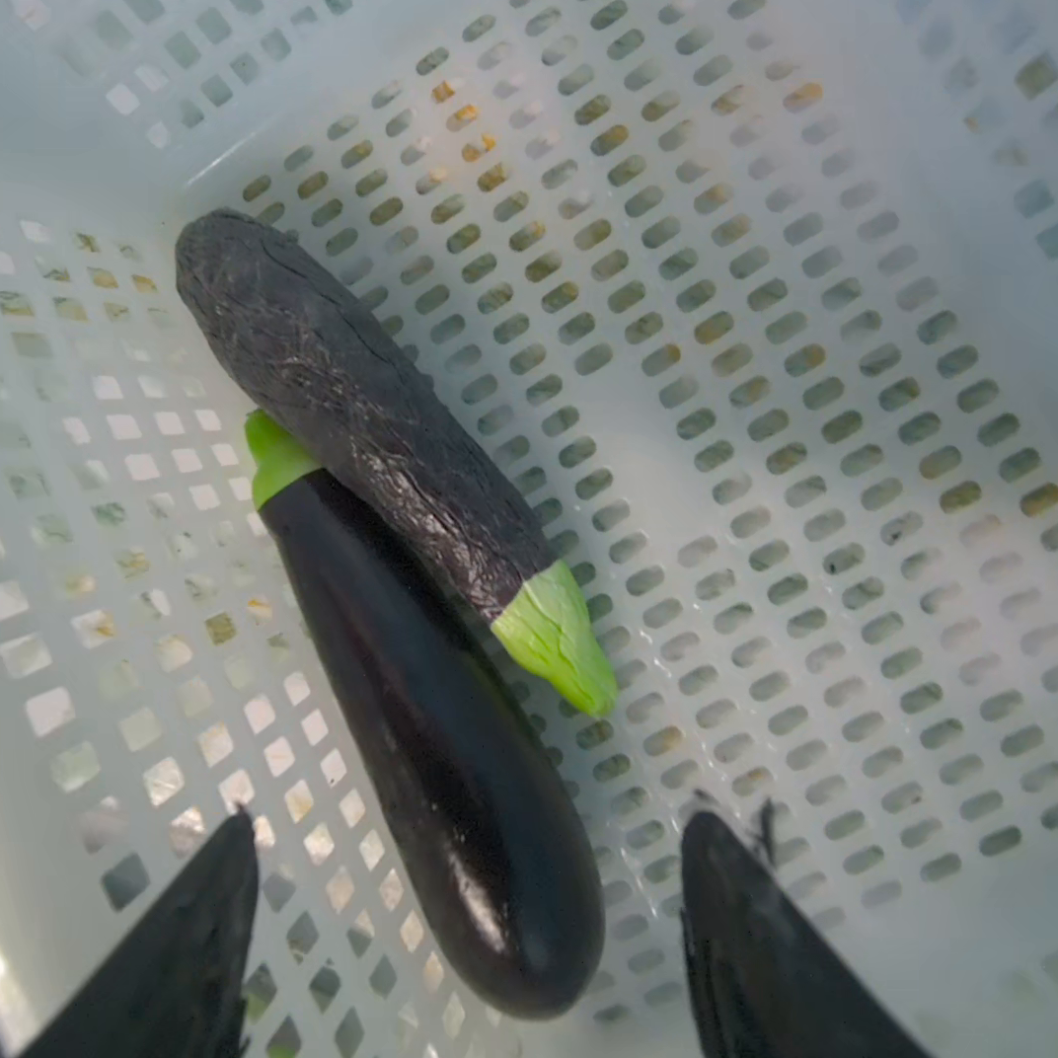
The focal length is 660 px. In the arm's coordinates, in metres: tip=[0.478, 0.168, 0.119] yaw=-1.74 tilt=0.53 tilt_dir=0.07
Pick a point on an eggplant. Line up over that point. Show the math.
Eggplant: at (476, 806)
Spot straight below the gripper: (492, 710)
Gap right in the picture ≈ -0.004 m
Gap up in the picture ≈ -0.019 m
Picture right, in the arm's axes = (cos(yaw), sin(yaw)) = (cos(-1.74), sin(-1.74)) = (-0.168, -0.986)
Picture up, in the arm's axes = (-sin(yaw), cos(yaw)) = (0.986, -0.168)
Move = gap right × picture right + gap up × picture up = -0.004 × (-0.168, -0.986) + (-0.019) × (0.986, -0.168) = (-0.018, 0.007) m
Goal = tip + move = (0.478, 0.168) + (-0.018, 0.007) = (0.460, 0.175) m
Distance to move = √((-0.018)² + 0.007²) = 0.019 m
Lined up before the move (within 0.02 m)? 0.019 < 0.02, so yes
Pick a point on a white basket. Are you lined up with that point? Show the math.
White basket: at (851, 227)
Spot straight below the gripper: (492, 710)
Gap right in the picture ≈ 0.094 m
Gap up in the picture ≈ 0.120 m
Picture right, in the arm's axes = (cos(yaw), sin(yaw)) = (cos(-1.74), sin(-1.74)) = (-0.168, -0.986)
Picture up, in the arm's axes = (-sin(yaw), cos(yaw)) = (0.986, -0.168)
Move = gap right × picture right + gap up × picture up = 0.094 × (-0.168, -0.986) + 0.120 × (0.986, -0.168) = (0.103, -0.113) m
Goal = tip + move = (0.478, 0.168) + (0.103, -0.113) = (0.581, 0.055) m
Distance to move = √(0.103² + (-0.113)²) = 0.153 m
Lined up (within 0.02 m)? 0.153 ≥ 0.02, so no
